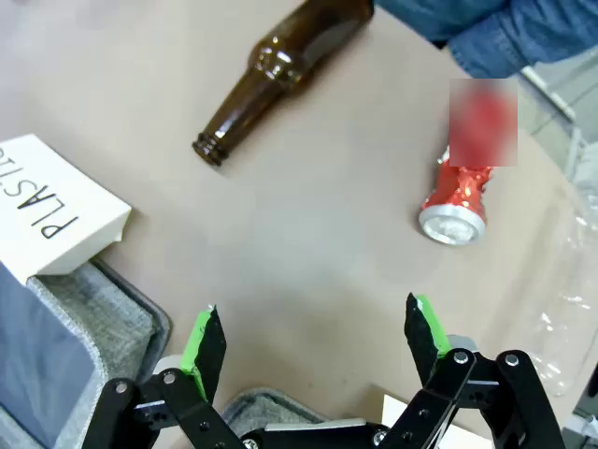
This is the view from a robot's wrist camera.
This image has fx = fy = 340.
Q1. I'd like to know the distance between the surface at (327, 205) and the surface at (533, 209). (Unit: millimetres)
A1. Best guess: 215 mm.

Q2. In three-dimensional space, how far apart are the surface at (402, 334) and the surface at (405, 382)? (Unit: millimetres)
A2. That's roughly 42 mm.

Q3. Need depth of the surface at (149, 54) from the camera. (Unit: millimetres)
A3. I'd estimate 253 mm.

Q4. how far apart the surface at (401, 97) and the surface at (118, 318)
(Unit: millimetres)
A4. It comes to 279 mm.

Q5. Which is the more faraway one, the surface at (118, 318) or the surface at (402, 334)?
A5. Farther: the surface at (402, 334)

Q6. Estimate how far from the lens the surface at (533, 209) is. (Unit: millimetres)
A6. The depth is 284 mm.

Q7. Can you tell how far the surface at (401, 97) is from the camera? (Unit: millimetres)
A7. Its depth is about 276 mm.

Q8. distance from camera to the surface at (327, 205)? (Unit: millimetres)
A8. Roughly 258 mm.

